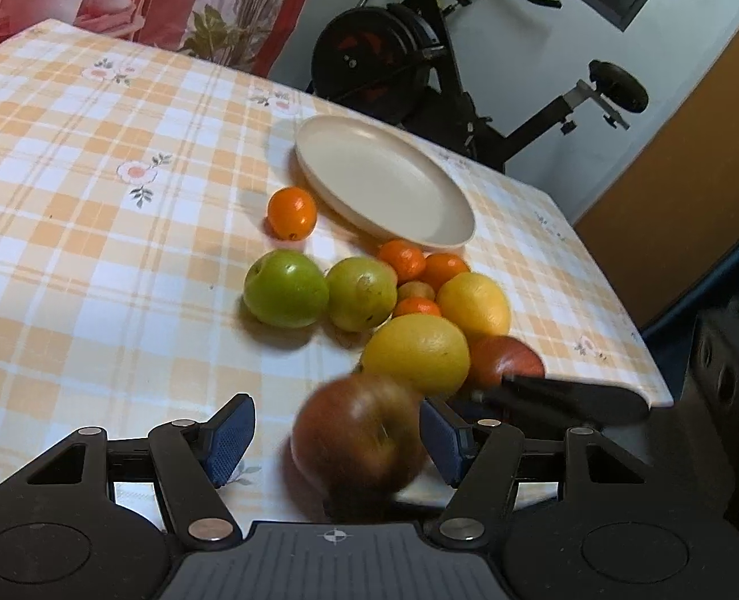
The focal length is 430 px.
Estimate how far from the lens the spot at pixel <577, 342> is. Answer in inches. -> about 16.9 in
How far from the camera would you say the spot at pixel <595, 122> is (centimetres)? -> about 125.5 cm
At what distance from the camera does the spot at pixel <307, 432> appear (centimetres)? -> about 16.9 cm
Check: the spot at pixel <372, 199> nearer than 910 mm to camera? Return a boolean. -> true
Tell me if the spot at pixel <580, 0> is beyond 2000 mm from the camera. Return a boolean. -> false
